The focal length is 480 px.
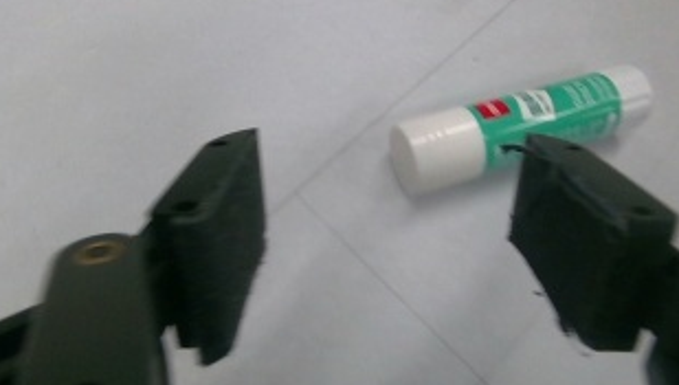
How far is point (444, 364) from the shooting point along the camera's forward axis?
6.19 inches

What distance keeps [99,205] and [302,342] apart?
0.083 metres

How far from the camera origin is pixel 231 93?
0.184m

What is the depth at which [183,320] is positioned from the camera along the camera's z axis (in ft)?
0.273

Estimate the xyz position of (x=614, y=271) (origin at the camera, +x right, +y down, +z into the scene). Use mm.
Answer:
(45, 13, 76)

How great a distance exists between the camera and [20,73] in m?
0.179

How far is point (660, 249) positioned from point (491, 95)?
5.01 inches

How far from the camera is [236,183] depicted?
0.092 meters

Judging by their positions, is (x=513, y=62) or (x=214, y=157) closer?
(x=214, y=157)

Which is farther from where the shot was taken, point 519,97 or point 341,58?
point 341,58

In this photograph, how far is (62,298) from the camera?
67 millimetres

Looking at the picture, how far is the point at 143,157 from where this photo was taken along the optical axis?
0.173 m

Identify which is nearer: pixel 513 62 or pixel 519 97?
pixel 519 97

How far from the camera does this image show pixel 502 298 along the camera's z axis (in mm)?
166

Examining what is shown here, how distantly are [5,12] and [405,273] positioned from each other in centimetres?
17.9

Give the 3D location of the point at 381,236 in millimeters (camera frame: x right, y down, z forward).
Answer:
(15, 16, 170)

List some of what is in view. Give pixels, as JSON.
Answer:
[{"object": "glue stick", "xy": [519, 128]}]

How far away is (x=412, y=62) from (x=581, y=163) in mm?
115
